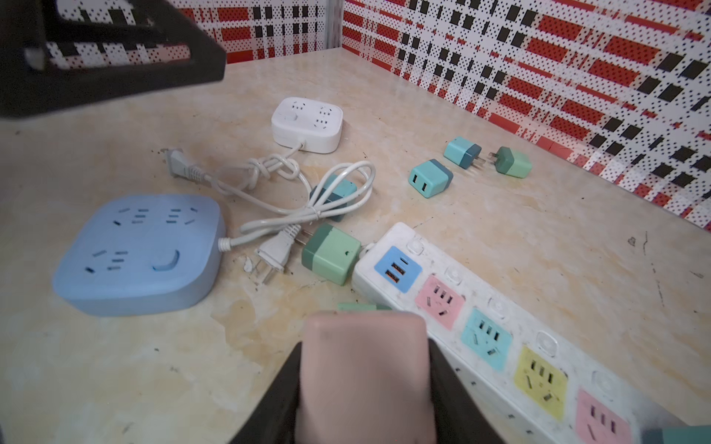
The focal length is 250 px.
Is it true that the power strip @ x=561, y=398 is closer to the camera than the green plug @ x=512, y=164?
[A] yes [B] no
Answer:
A
Using screen coordinates where y increases downward, is the dy needed to move a cursor from the power strip @ x=561, y=398 to the green plug @ x=512, y=164 positive or negative?
[A] negative [B] positive
Answer:
A
Would `dist(the power strip @ x=561, y=398) < dist(the green plug @ x=512, y=164)` evaluate to true, with dist measured from the camera?
[A] yes [B] no
Answer:
A
Suppose the power strip @ x=561, y=398 gets nudged to the left in the picture; would it end up more centred?
[A] no [B] yes
Answer:
B
